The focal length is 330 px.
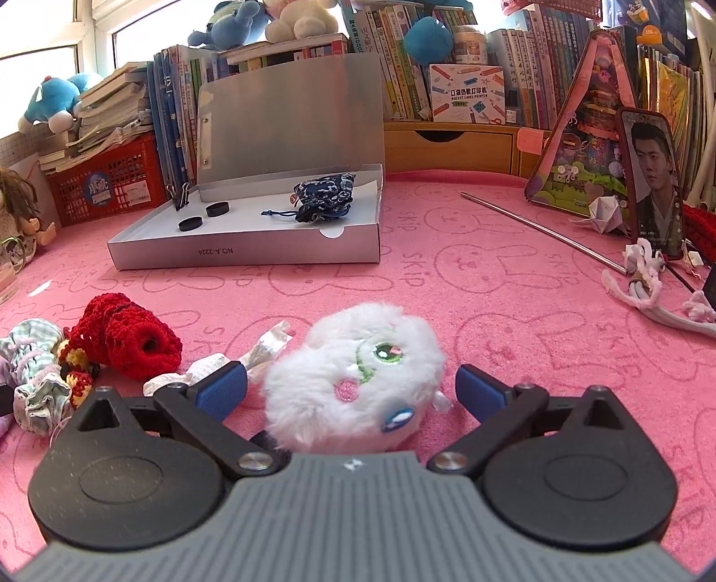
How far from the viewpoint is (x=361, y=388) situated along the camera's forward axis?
0.119 metres

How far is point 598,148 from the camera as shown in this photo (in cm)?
29.9

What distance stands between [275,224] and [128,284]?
0.177 metres

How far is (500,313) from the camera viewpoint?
0.207 m

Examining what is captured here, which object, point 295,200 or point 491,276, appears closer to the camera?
point 491,276

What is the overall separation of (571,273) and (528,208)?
0.159 metres

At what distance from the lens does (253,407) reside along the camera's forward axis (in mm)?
154

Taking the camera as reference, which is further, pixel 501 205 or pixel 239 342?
pixel 501 205

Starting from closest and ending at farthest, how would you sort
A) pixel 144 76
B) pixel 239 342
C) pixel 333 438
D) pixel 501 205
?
1. pixel 333 438
2. pixel 239 342
3. pixel 501 205
4. pixel 144 76

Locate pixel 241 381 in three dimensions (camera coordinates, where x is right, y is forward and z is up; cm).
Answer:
(-4.3, 11.8, -3.7)

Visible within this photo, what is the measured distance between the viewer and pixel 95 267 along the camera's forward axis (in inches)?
12.90

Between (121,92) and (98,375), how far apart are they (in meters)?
0.543

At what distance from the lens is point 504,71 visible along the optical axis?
1.325 ft

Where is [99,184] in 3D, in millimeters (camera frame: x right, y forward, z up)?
(-535, 525, 210)

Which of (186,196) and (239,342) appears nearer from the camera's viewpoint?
(239,342)

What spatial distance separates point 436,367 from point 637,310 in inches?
7.67

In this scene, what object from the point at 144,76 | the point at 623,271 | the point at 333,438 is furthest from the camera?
the point at 144,76

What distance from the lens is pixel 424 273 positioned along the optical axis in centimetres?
25.6

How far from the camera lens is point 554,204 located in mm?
359

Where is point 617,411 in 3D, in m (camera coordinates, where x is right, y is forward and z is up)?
(0.070, 0.063, -0.034)

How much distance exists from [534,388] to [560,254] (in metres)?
0.236

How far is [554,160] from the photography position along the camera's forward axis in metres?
0.335

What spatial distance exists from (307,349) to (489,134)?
0.456 metres
